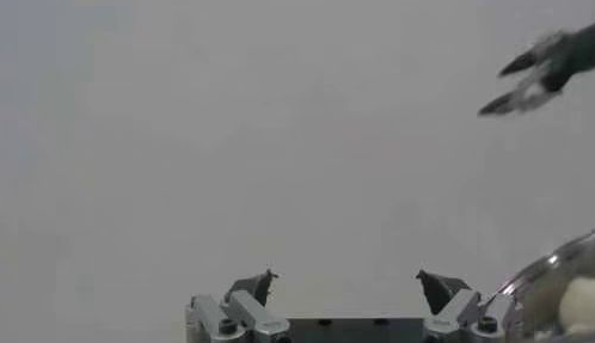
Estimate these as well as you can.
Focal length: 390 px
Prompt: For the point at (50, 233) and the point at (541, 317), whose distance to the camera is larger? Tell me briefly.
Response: The point at (50, 233), I'd say.

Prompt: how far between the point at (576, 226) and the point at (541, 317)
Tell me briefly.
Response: Straight line: 29.3 centimetres.

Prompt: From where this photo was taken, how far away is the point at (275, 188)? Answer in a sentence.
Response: Its depth is about 67.4 centimetres.

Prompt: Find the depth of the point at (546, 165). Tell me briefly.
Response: Close to 66.0 centimetres.

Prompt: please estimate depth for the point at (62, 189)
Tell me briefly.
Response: Close to 68.7 centimetres.

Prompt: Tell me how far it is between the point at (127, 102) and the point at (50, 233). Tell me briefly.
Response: About 25.4 centimetres apart.

